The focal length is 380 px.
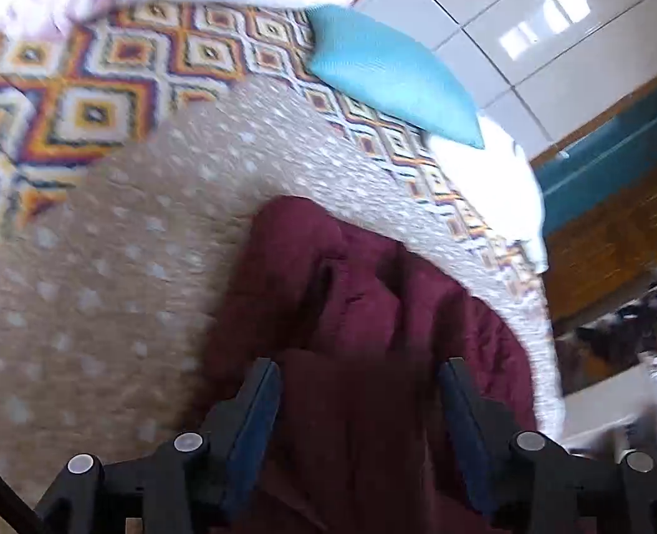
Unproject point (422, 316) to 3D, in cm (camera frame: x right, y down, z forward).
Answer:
(8.5, 4.5, 33.7)

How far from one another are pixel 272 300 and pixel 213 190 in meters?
0.145

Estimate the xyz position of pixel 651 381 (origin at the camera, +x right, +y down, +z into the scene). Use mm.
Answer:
(1546, 561, 1304)

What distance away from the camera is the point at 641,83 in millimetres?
1385

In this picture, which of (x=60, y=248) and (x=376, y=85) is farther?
(x=376, y=85)

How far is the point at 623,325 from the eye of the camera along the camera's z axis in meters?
1.850

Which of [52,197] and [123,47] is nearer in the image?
[52,197]

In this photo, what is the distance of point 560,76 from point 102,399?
2.171m

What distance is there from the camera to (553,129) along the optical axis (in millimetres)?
1764

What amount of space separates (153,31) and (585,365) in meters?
2.578

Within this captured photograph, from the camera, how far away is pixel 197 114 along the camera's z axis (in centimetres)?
39.2

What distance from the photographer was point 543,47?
1.467 m

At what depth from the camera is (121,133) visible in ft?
1.024

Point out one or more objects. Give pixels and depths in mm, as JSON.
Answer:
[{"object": "teal pillow", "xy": [397, 73], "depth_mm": 667}, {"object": "maroon puffer jacket", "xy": [366, 301], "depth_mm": 298}, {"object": "beige dotted blanket", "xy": [73, 301], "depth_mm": 217}]

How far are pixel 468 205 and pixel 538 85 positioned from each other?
130.5 centimetres

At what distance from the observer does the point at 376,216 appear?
0.561 meters

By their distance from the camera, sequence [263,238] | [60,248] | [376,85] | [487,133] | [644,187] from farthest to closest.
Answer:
1. [644,187]
2. [487,133]
3. [376,85]
4. [263,238]
5. [60,248]

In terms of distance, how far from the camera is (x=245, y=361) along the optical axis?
9.91 inches
